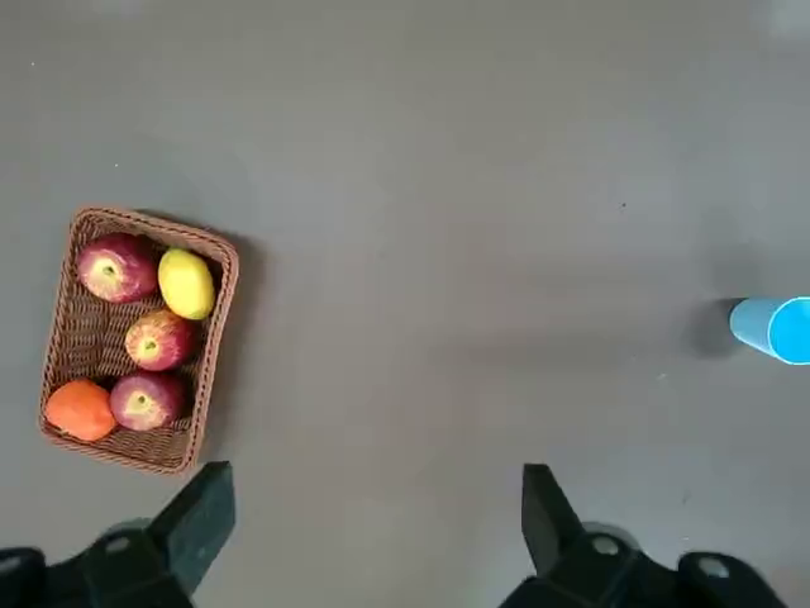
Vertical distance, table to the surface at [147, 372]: 4.2 cm.
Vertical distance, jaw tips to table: 46.9 cm.
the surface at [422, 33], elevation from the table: 0.0 cm.
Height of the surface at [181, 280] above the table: 5.7 cm.
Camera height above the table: 61.7 cm.
